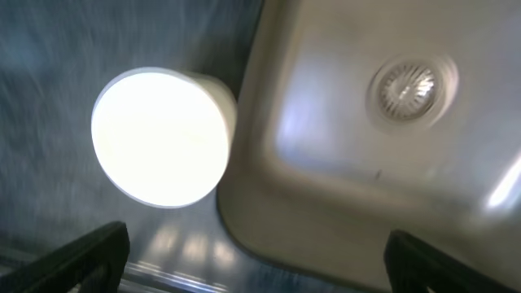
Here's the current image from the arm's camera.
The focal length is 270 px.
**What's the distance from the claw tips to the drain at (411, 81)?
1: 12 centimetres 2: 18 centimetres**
2: 18 centimetres

